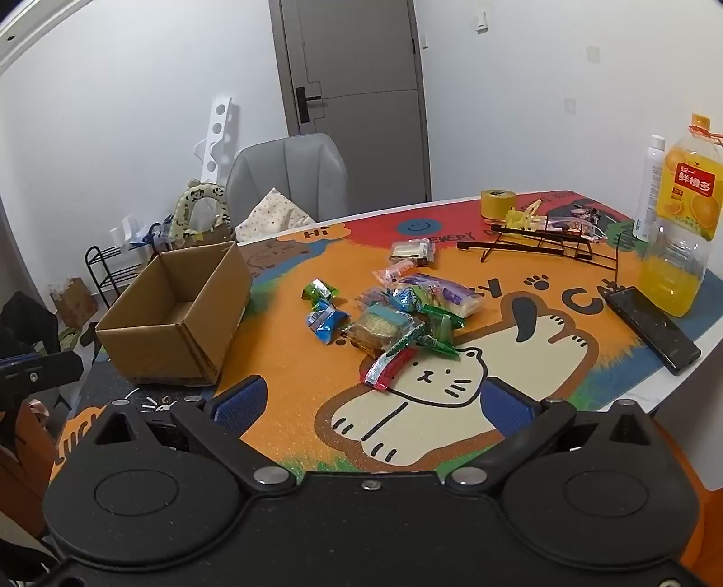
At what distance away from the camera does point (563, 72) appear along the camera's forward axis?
0.740 metres

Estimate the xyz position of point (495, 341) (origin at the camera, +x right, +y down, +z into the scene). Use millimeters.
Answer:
(150, 52, 388)

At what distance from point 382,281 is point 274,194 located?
866 millimetres

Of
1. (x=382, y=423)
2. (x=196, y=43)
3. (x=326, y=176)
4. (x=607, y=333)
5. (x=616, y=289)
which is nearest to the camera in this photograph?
(x=382, y=423)

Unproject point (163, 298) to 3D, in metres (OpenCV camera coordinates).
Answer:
(-0.348, 0.001, 0.493)

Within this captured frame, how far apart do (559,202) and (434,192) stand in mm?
1502

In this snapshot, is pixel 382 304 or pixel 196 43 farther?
pixel 196 43

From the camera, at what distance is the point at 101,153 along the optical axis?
157.1cm

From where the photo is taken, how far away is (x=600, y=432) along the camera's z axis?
2.59 inches

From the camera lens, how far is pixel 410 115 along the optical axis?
1971mm

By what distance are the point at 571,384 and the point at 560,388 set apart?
0.050 ft

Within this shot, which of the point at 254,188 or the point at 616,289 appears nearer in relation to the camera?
the point at 616,289

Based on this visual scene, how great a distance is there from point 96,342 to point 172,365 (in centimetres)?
199.3

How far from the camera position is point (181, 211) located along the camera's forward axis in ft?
5.338

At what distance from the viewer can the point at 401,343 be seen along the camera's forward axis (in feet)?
1.185

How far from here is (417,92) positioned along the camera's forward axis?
188.8 centimetres

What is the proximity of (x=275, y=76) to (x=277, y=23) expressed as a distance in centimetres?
36.5

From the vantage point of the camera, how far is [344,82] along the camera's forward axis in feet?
5.830

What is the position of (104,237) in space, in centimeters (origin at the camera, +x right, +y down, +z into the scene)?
(-194.0, -44.2, 187.1)

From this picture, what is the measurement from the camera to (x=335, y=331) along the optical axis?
1.440 feet

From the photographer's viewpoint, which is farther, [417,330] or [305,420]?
[417,330]

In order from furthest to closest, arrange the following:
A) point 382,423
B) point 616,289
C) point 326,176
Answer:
point 326,176 > point 616,289 > point 382,423

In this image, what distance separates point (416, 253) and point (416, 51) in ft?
6.327
